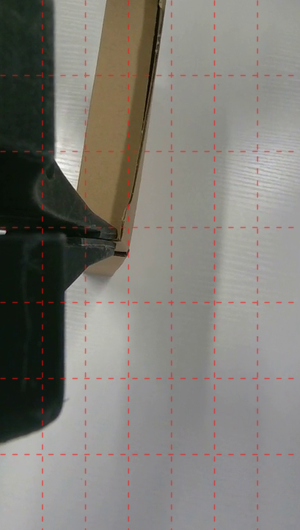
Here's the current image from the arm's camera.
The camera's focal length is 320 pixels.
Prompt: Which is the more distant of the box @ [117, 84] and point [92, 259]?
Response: the box @ [117, 84]

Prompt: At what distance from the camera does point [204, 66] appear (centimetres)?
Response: approx. 31.5 centimeters

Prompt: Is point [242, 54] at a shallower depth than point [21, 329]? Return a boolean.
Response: false

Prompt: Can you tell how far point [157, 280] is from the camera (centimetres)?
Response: approx. 28.9 centimeters

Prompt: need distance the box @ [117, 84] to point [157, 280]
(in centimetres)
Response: approx. 16.7 centimeters

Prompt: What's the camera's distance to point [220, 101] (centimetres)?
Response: approx. 31.0 centimeters

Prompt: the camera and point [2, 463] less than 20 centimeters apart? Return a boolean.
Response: false

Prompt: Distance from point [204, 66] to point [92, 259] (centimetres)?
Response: approx. 29.3 centimeters

